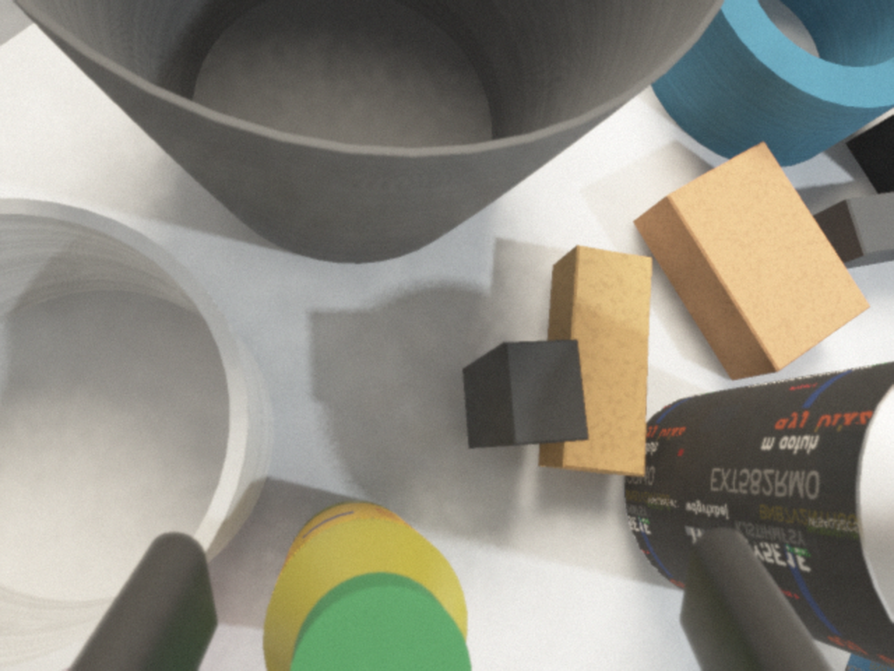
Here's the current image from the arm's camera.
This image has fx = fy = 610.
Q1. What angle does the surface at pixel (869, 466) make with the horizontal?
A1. approx. 47 deg

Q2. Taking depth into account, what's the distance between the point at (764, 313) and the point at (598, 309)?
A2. approx. 6.4 cm

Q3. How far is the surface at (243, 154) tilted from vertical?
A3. approx. 8 deg

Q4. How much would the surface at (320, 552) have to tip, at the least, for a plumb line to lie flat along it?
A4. approx. 23 deg

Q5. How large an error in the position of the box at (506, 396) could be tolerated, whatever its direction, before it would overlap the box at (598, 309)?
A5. approx. 0.4 cm

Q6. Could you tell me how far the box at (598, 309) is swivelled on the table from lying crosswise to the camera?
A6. approx. 84 deg

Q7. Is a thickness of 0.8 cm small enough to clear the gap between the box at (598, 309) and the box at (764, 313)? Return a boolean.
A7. true

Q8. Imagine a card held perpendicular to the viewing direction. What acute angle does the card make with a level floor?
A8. approx. 16 deg

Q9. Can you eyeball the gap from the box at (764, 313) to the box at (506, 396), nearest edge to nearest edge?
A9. approx. 7.3 cm

